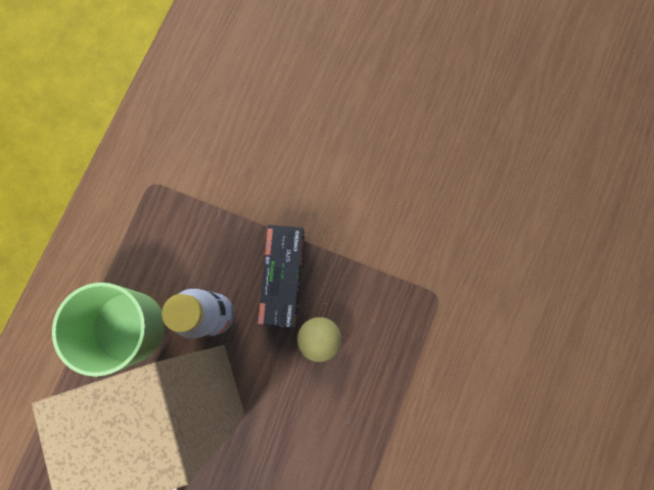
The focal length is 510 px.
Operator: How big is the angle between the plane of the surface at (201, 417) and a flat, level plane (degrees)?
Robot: 90
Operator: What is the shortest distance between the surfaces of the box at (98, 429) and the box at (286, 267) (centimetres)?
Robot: 4.3
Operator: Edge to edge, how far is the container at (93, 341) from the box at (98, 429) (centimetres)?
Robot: 0.7
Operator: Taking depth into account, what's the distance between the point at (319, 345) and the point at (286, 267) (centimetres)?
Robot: 8.0
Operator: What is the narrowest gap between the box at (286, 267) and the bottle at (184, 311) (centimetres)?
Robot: 2.9
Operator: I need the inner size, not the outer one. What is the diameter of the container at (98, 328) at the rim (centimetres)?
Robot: 7.5
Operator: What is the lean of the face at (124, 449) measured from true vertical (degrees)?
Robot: 90
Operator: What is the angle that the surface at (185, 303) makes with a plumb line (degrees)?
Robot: 90
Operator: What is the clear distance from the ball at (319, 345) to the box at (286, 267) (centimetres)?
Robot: 0.5
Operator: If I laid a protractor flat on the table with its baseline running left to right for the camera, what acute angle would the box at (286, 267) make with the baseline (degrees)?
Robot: 85
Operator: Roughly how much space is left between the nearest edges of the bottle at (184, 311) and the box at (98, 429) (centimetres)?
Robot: 1.2
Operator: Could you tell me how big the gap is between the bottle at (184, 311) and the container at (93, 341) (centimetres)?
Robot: 2.4
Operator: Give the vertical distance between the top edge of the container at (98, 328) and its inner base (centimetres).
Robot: 6.7
